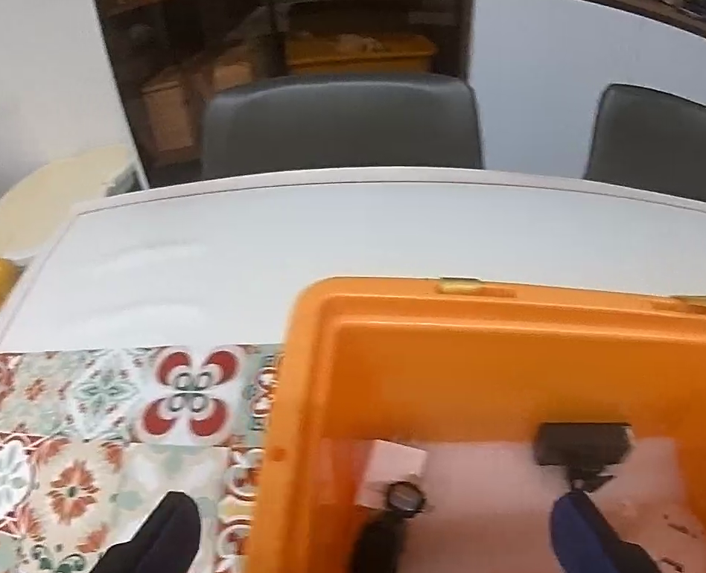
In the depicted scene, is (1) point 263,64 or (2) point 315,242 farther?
(1) point 263,64

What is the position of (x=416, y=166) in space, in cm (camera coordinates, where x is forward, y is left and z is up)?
(60.3, -8.4, 16.5)

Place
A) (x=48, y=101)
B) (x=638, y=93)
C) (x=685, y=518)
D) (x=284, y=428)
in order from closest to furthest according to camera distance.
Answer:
1. (x=284, y=428)
2. (x=685, y=518)
3. (x=638, y=93)
4. (x=48, y=101)

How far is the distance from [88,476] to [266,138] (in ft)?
1.542

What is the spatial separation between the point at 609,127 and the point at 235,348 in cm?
57.8

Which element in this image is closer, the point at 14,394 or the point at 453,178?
the point at 14,394

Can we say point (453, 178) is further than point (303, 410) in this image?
Yes

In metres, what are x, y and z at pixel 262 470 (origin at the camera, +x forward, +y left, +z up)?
(0.159, 0.035, -0.068)

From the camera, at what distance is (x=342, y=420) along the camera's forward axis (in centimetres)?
23.6

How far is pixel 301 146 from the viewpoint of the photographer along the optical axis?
60.5cm

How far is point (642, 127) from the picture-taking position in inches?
21.76

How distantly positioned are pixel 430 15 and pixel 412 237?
119.6 centimetres

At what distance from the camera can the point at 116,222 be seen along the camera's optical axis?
570mm

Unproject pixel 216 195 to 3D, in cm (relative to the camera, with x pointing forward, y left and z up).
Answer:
(58.6, 18.1, 12.6)

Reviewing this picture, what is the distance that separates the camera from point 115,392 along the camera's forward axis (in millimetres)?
365

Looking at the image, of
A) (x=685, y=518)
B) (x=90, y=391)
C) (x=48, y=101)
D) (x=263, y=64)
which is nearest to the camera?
(x=685, y=518)

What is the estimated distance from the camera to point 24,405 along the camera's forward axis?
36.1 centimetres

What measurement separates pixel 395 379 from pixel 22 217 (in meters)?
1.410

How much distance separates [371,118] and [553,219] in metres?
0.266

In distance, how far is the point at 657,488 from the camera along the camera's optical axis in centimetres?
25.5

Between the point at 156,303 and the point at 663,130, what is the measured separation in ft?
2.352

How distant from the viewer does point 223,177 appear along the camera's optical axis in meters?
0.622

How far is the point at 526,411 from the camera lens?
26.6 centimetres
